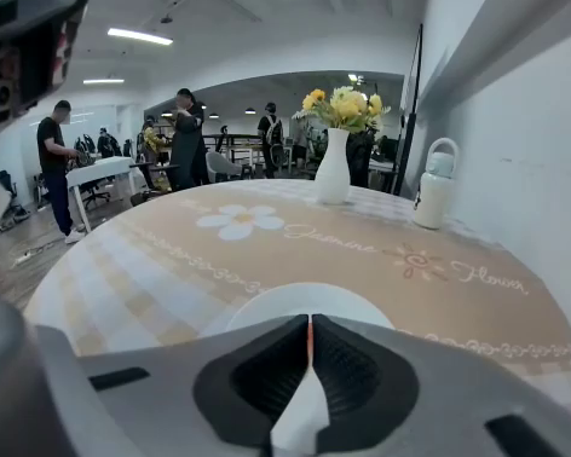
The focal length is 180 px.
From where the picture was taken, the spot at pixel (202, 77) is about 3384 mm away.
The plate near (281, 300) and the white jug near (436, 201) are 416 mm apart.
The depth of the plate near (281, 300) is 185 mm.
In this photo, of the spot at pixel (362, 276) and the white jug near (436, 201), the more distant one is the white jug near (436, 201).
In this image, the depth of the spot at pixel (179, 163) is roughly 1544 mm.
